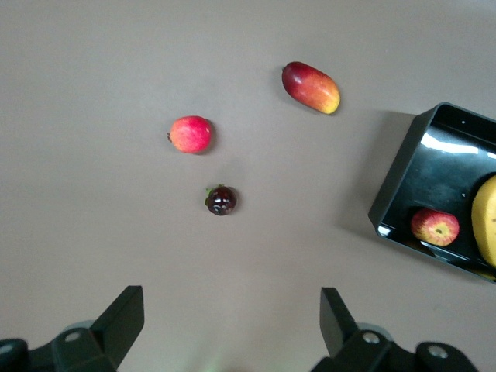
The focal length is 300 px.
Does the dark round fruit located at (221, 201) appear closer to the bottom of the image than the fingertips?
No
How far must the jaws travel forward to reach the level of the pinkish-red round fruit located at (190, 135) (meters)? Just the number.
0.415
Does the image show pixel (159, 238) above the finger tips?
Yes
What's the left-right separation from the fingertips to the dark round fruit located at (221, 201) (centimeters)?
4.8 left
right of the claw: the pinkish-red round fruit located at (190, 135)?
No
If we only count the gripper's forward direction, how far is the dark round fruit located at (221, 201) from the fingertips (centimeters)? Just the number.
43.6
